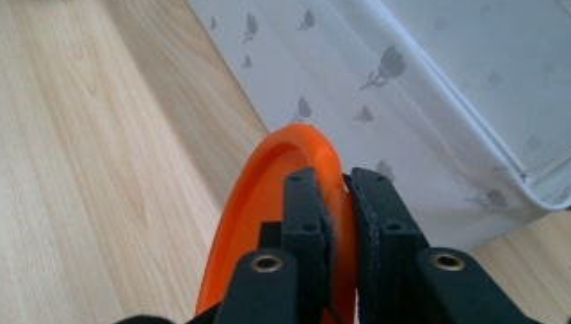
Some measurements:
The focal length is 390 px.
Q1. i need the depth for the white fabric box at [475, 73]
Give it in inches.
A1. About 18.8 inches.

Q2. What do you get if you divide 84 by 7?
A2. Dividing 84 by 7 gives 12.

Q3. What depth does the camera see the surface at [329, 321] at? Give it in inches.
A3. About 3.4 inches.

Q4. How far would I have to move to get from the surface at [88, 157] to the white fabric box at [475, 73] in a straight line? Give it in inches.
A4. About 17.6 inches.

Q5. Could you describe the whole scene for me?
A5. A black gripper is holding the rim of a round orange object, which looks like a plate or shallow dish, above a pale wood-grain surface. Behind it, at the upper right, is a white box-like container with a grey floral pattern.

Q6. I want to know how far the surface at [562, 157] is from the surface at [329, 321]. Give it in inches.
A6. About 17.6 inches.

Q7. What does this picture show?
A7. It shows a black gripper pinching the edge of an orange dish-like object beside a white container with grey flowers on it.

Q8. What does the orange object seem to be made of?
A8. Smooth plastic, by the look of it

